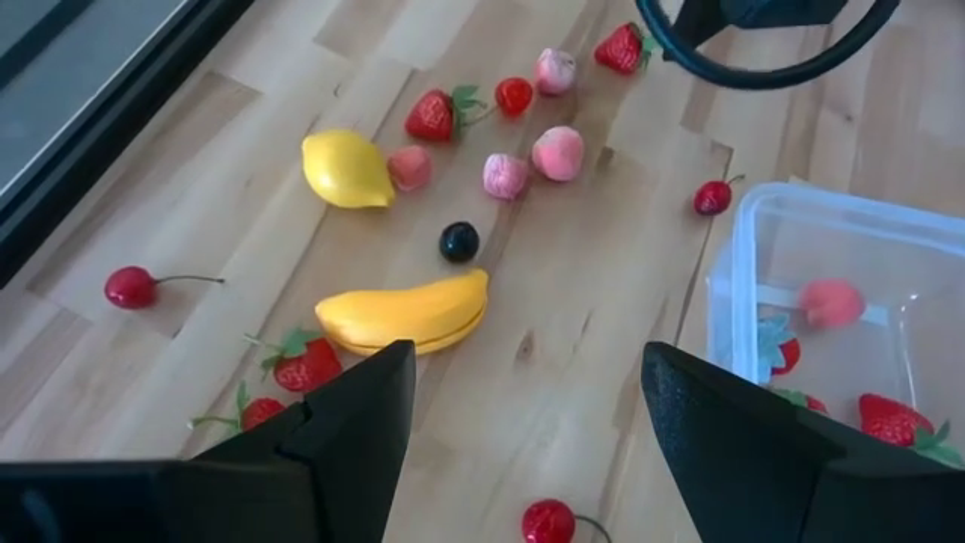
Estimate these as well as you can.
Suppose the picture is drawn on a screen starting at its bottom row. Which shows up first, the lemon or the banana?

the banana

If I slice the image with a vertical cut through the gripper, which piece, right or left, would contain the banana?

left

